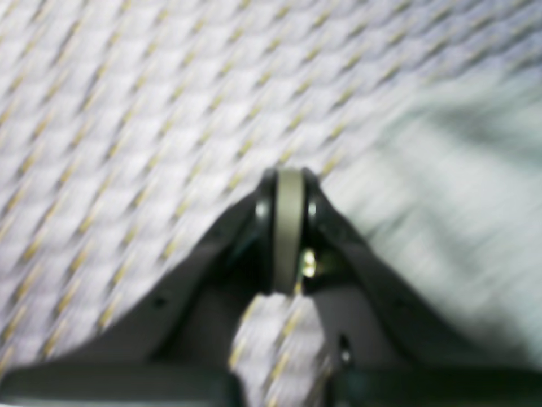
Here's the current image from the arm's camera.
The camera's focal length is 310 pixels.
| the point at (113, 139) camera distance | 19.5 cm |
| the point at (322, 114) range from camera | 19.6 cm |
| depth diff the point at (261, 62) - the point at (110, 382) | 15.8 cm |
